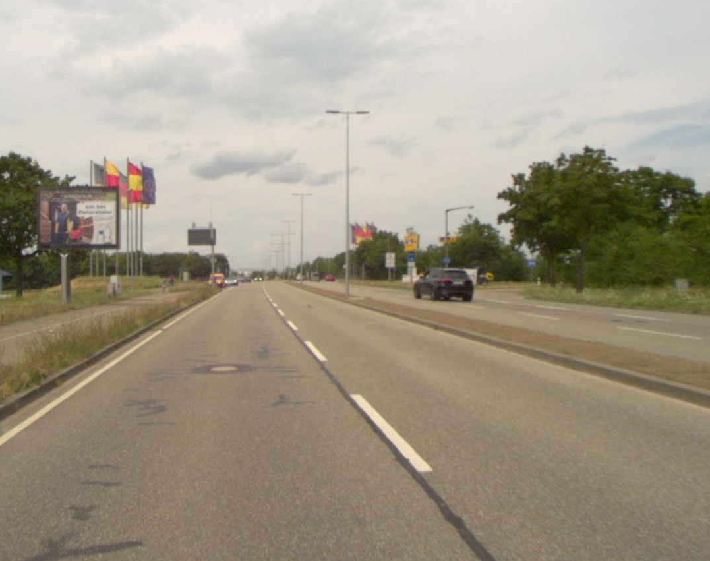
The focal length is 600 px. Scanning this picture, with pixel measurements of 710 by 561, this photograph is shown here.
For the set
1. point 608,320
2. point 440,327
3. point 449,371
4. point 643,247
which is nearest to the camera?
point 449,371

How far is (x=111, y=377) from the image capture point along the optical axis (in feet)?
31.2

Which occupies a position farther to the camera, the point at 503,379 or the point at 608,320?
the point at 608,320

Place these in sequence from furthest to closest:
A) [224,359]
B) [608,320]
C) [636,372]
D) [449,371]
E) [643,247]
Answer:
[643,247]
[608,320]
[224,359]
[449,371]
[636,372]

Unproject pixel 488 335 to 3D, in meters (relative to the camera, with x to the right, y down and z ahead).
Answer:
(2.82, 1.24, 14.47)

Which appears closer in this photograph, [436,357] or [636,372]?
[636,372]

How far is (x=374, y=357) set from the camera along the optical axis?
39.3ft

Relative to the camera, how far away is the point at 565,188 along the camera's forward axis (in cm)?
3784

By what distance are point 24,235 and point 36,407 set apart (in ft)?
146

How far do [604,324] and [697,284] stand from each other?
73.3ft

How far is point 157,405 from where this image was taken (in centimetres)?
749

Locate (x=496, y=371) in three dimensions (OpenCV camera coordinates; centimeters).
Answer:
(215, 148, 1047)

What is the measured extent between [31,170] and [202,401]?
4902cm

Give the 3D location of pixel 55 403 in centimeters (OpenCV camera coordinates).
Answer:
(-413, 169, 757)

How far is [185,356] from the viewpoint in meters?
11.9

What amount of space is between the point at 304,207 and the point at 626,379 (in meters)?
60.6

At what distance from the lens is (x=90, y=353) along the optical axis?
34.3ft

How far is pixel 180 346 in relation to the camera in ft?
44.5

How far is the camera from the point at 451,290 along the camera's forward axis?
30.8m

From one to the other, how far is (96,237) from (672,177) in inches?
2564

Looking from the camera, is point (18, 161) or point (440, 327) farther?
point (18, 161)

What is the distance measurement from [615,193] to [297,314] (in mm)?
22654

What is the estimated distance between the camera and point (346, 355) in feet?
40.3
